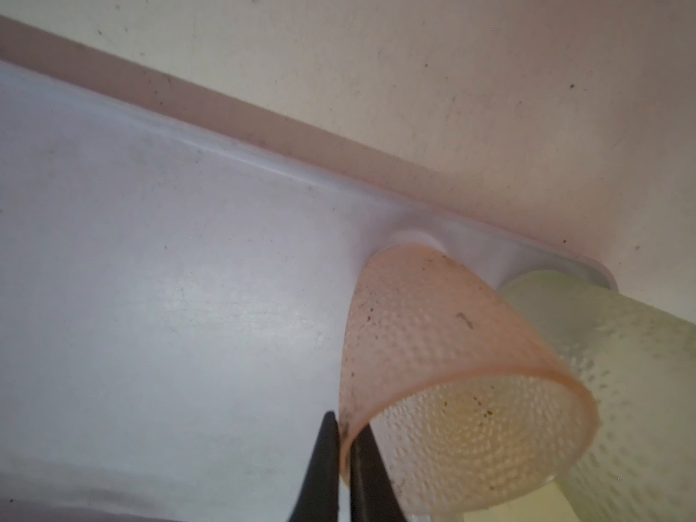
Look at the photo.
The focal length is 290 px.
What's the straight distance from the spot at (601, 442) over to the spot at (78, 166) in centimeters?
21.3cm.
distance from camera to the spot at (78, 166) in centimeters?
11.9cm.
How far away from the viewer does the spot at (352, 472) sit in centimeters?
7.2cm.
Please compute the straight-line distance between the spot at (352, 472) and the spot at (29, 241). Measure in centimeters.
16.7cm.
